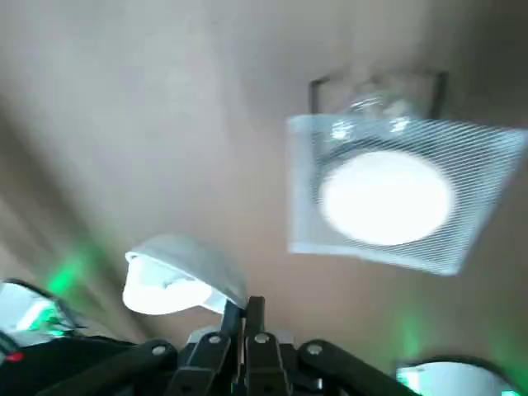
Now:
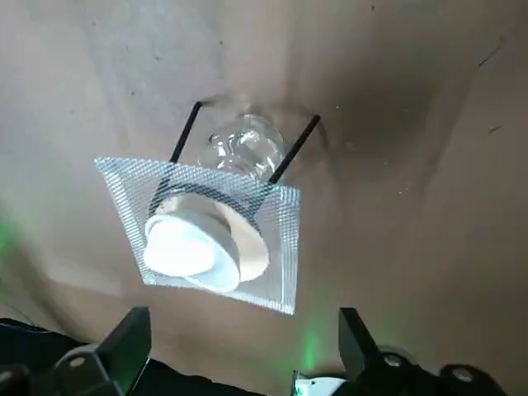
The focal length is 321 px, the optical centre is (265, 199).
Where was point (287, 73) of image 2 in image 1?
[414, 34]
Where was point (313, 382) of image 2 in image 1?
[419, 369]
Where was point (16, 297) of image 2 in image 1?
[108, 311]
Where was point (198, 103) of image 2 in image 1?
[316, 82]
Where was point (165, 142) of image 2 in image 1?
[276, 128]
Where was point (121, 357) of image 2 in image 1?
on the gripper
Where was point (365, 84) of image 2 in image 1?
[502, 29]
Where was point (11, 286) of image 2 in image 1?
[103, 301]
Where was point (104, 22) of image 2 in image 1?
[225, 17]
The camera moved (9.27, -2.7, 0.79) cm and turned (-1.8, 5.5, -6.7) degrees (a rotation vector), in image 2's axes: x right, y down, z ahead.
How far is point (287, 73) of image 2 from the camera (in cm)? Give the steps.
In image 1: (414, 34)
Lens distortion: small
With the camera's turn undone = (414, 34) rotated by (1.8, -5.5, 6.7) degrees = (398, 45)
Shift in x = 398 - 287 = 111 px
Pixels from centre = 398 - 265 = 133 px
Depth = (focal length · move right - pixels from centre · move ahead) / shift = (321 · 9.27 - 133 · 0.79) / 111 = (2975.67 - 105.07) / 111 = 2870.6 / 111 = 25.9 cm
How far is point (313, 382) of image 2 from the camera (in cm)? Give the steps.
In image 1: (419, 369)
Lens distortion: small
With the camera's turn undone = (419, 369) rotated by (1.8, -5.5, 6.7) degrees = (362, 364)
Shift in x = 362 - 313 = 49 px
Pixels from centre = 362 - 265 = 97 px
Depth = (focal length · move right - pixels from centre · move ahead) / shift = (321 · 9.27 - 97 · 0.79) / 49 = (2975.67 - 76.63) / 49 = 2899.04 / 49 = 59.2 cm
